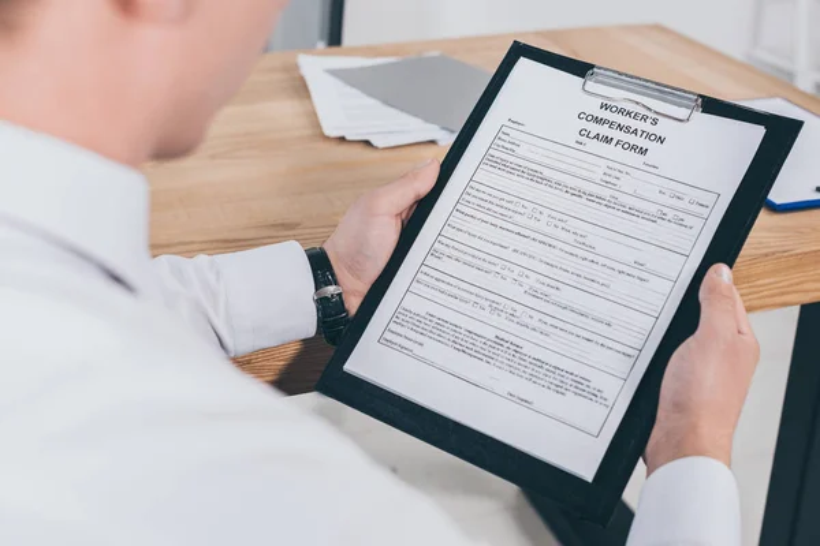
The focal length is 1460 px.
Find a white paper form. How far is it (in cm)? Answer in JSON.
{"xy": [554, 268], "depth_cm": 126.6}
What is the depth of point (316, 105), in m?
1.701
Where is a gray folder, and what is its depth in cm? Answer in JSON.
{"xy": [422, 88], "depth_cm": 176.8}
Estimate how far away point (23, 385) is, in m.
0.828
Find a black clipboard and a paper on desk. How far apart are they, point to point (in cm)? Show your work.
Black clipboard: at (678, 329), depth ≈ 121.7 cm
Paper on desk: at (361, 107), depth ≈ 170.4 cm
Offset across the image ≈ 37.0 cm
Depth offset = 170.4 - 121.7 = 48.7 cm
Straight-line distance = sqrt(offset across the image^2 + depth offset^2) = sqrt(37.0^2 + 48.7^2) = 61.2 cm
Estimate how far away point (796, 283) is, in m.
1.441
